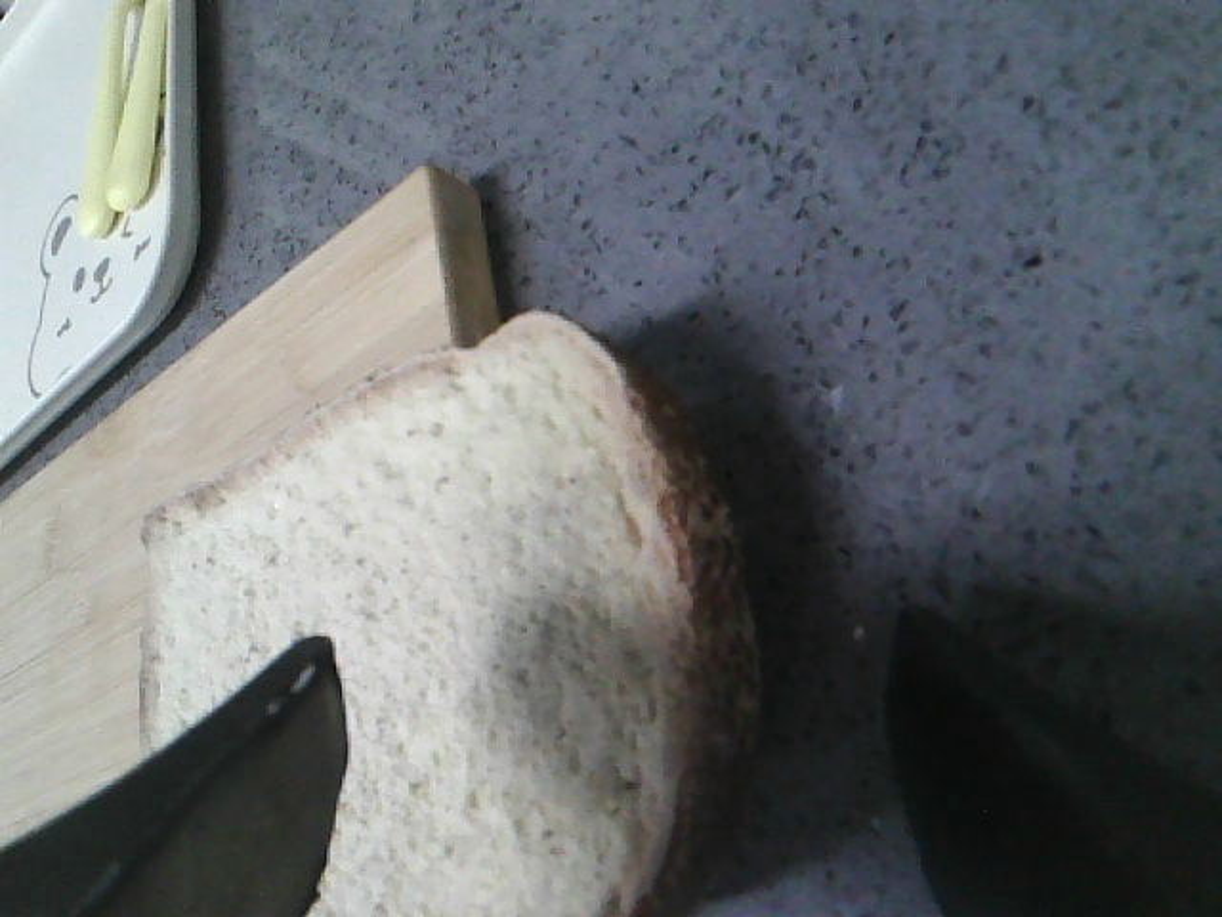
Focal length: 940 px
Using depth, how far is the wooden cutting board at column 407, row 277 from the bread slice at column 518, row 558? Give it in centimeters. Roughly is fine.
9 cm

